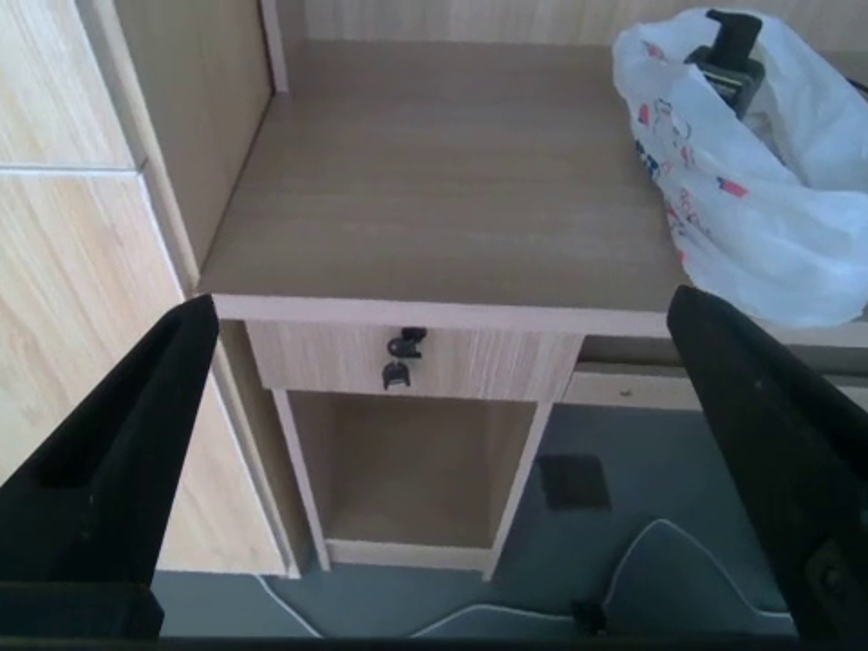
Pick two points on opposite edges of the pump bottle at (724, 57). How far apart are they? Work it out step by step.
True size ≈ 5.7 cm
Edges: (703, 47), (763, 76)
Size in the image = √((763 - 703)² + (76 - 47)²) = 67 px
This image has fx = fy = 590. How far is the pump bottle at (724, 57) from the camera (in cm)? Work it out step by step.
Distance from the camera = focal length · true size / size in the image = 590 · 5.7 / 67 = 50.2 cm
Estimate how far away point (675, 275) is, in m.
0.488
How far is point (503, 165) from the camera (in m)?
0.583
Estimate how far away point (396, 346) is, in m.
0.504
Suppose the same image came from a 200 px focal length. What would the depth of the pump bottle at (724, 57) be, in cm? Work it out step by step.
Distance from the camera = focal length · true size / size in the image = 200 · 5.7 / 67 = 17.0 cm
